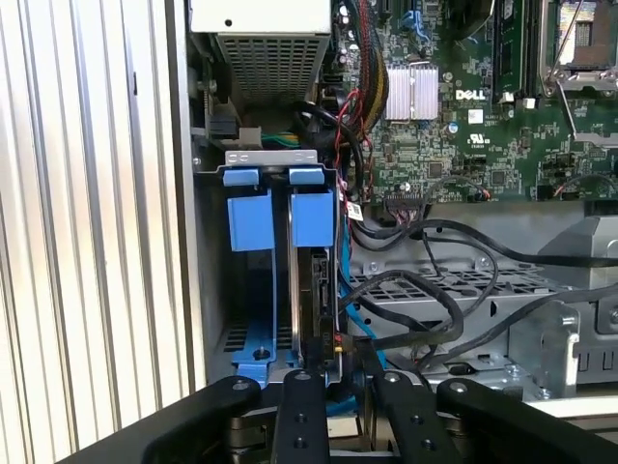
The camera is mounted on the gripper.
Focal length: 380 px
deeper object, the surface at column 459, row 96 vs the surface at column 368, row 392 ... The surface at column 459, row 96.
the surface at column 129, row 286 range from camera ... 34 centimeters.
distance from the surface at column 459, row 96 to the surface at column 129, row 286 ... 33 centimeters.
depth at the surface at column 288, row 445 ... 8 centimeters.
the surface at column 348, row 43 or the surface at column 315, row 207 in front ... The surface at column 315, row 207.
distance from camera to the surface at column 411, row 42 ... 31 centimeters.
